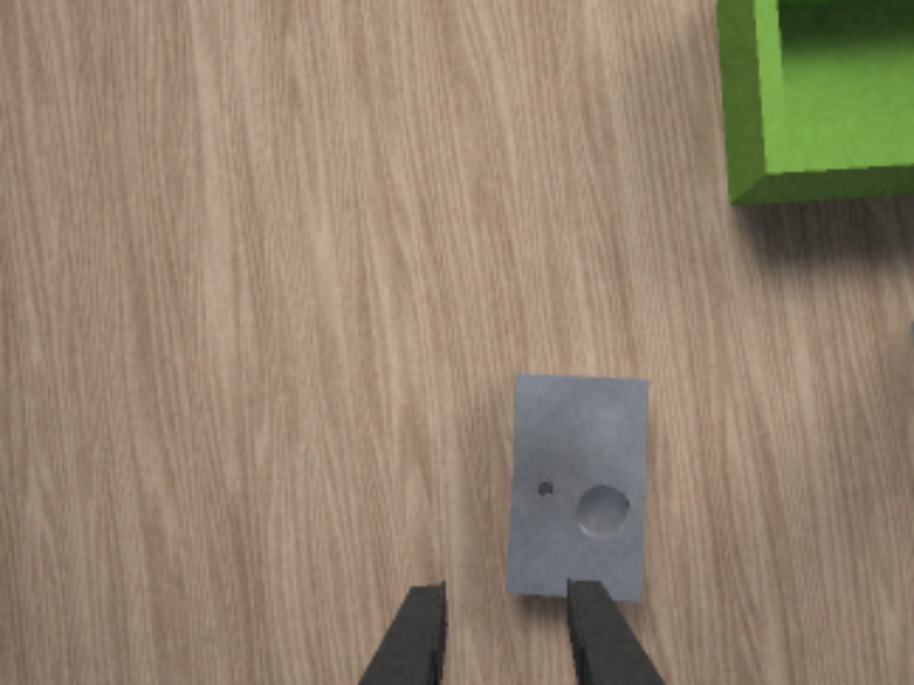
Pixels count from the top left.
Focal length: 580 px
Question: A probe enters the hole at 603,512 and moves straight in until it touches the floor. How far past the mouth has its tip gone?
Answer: 0.01 meters

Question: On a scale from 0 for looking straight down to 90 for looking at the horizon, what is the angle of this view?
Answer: 8 deg

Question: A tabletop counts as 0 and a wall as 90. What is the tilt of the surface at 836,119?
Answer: 0 deg

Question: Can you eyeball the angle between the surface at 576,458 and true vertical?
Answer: 90 deg

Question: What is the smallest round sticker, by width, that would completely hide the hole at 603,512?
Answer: 0.02 meters

